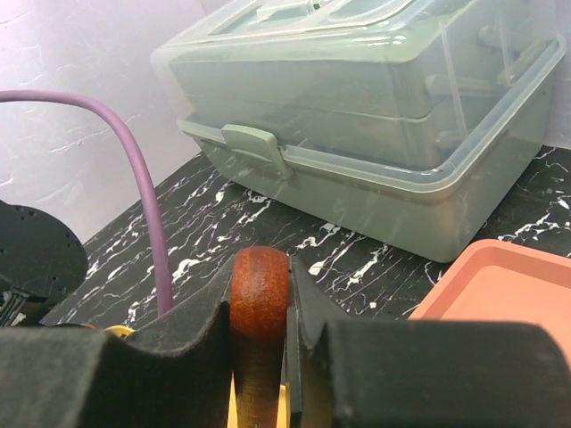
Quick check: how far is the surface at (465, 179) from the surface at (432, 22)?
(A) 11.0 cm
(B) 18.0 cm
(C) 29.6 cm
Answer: A
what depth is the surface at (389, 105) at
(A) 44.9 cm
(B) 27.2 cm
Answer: B
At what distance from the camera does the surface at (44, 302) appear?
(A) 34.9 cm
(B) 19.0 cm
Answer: B
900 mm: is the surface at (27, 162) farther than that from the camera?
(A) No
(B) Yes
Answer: A
